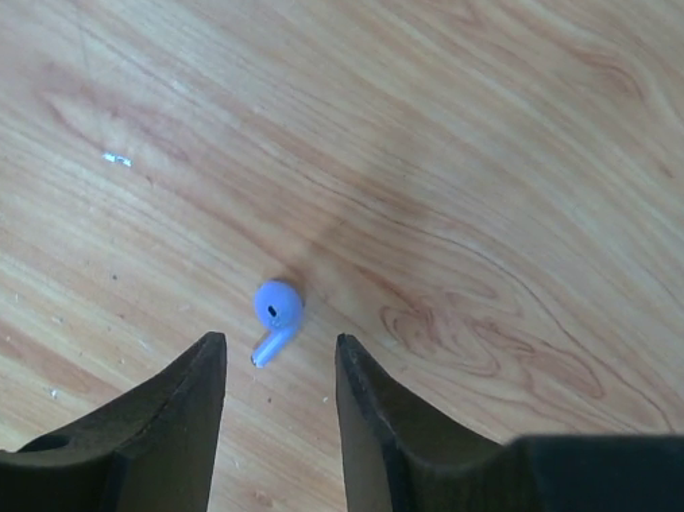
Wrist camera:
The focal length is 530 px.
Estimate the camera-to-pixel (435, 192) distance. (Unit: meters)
about 0.162 meters
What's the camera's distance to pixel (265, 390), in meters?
about 0.189 meters
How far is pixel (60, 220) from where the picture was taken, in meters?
about 0.168 meters
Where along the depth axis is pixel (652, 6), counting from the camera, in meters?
about 0.144 meters
